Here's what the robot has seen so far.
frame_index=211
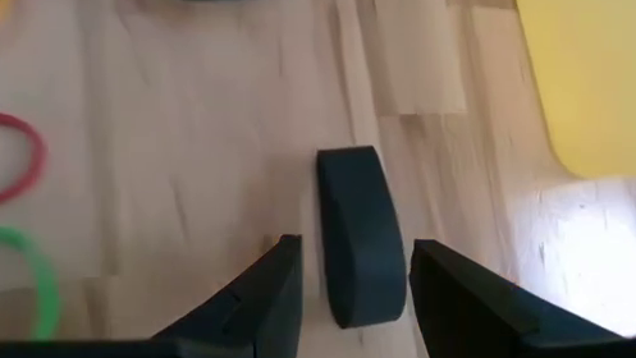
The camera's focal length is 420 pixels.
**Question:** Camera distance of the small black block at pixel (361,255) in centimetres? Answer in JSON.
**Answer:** {"estimate_cm": 11.7}

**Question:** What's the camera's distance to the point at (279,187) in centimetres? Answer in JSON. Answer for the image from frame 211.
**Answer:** {"estimate_cm": 13.2}

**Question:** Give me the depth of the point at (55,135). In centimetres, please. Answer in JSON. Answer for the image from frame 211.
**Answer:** {"estimate_cm": 11.3}

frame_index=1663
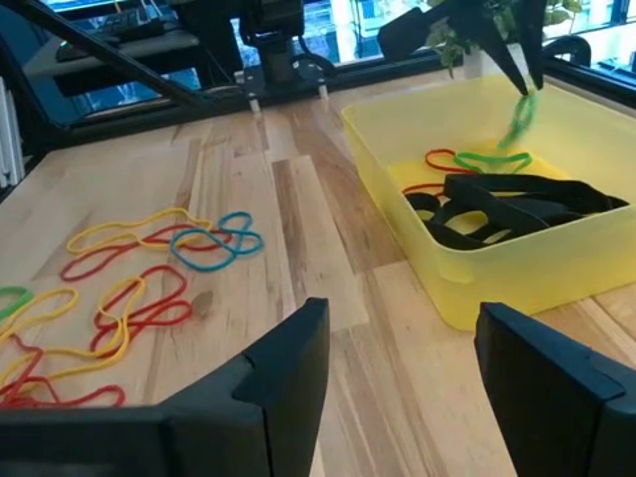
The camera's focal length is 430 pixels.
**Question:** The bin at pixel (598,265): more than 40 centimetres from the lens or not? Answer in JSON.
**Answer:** {"estimate": false}

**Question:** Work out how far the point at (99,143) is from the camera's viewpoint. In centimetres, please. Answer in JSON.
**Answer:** {"estimate_cm": 66.9}

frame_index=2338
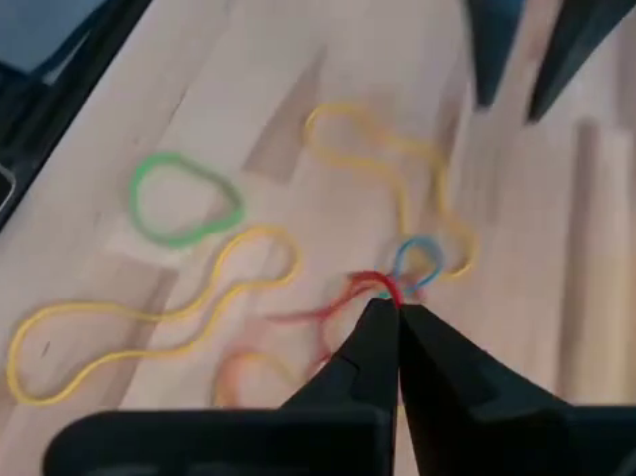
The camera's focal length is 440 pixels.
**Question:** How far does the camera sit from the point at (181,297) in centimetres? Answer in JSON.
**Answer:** {"estimate_cm": 24.0}

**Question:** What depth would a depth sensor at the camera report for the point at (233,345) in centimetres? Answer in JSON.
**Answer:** {"estimate_cm": 23.3}

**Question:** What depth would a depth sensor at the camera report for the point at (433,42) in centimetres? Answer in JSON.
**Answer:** {"estimate_cm": 32.6}

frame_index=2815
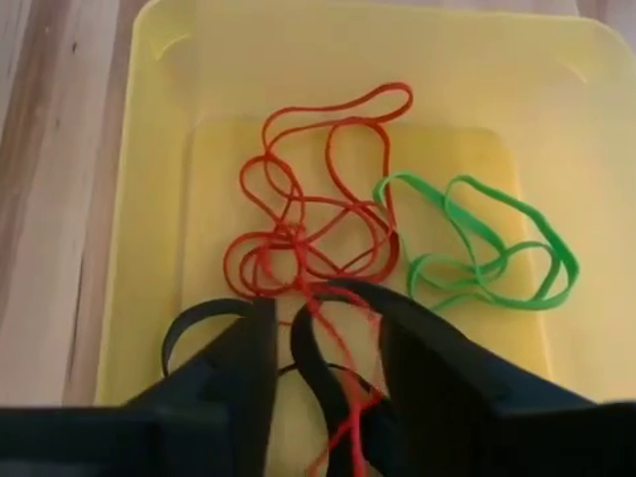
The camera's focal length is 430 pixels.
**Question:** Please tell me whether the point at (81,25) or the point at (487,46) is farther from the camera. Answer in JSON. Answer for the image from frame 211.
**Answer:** {"estimate": "point at (487,46)"}

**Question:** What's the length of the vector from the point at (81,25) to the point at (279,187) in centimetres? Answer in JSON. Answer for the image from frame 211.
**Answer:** {"estimate_cm": 7.5}

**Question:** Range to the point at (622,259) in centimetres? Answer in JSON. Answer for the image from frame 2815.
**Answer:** {"estimate_cm": 18.3}

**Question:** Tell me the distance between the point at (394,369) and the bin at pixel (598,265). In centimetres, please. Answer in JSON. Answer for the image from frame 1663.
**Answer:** {"estimate_cm": 12.8}

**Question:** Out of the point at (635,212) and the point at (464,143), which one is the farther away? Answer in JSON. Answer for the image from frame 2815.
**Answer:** {"estimate": "point at (464,143)"}

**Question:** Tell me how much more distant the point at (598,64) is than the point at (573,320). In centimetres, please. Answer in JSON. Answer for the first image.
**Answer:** {"estimate_cm": 13.4}

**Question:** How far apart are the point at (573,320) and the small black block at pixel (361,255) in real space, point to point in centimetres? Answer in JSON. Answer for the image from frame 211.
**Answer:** {"estimate_cm": 6.1}

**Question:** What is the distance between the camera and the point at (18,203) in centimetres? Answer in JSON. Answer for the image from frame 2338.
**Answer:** {"estimate_cm": 25.0}

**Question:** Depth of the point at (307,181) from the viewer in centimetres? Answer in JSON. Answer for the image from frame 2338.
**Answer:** {"estimate_cm": 27.2}

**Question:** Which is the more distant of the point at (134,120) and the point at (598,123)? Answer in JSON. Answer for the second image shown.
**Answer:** {"estimate": "point at (134,120)"}

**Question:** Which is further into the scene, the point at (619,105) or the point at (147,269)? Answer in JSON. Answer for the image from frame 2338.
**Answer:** {"estimate": "point at (619,105)"}

